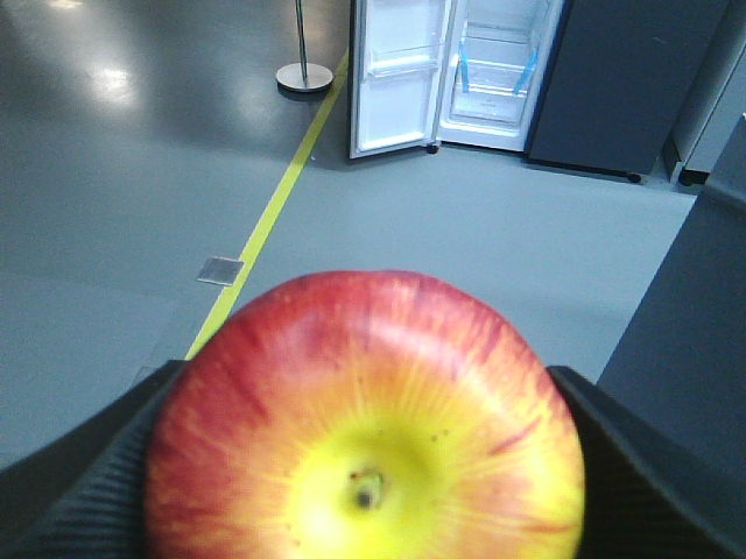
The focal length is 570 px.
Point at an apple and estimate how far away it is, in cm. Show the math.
Position in the image: (366, 414)
Endpoints: (160, 415), (569, 415)
Span in pixels = 569 − 160 = 409 px
Actual span ≈ 6.5 cm
Distance = focal length × actual span / span in pixels = 570 × 6.5 / 409 = 9.1 cm
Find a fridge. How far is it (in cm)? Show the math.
Position in the image: (447, 70)
Endpoints: (350, 79), (542, 79)
Span in pixels = 542 − 350 = 192 px
Actual span ≈ 73.8 cm
Distance = focal length × actual span / span in pixels = 570 × 73.8 / 192 = 219.1 cm
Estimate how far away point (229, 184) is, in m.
2.149
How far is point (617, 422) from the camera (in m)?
0.093
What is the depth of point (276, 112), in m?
2.566
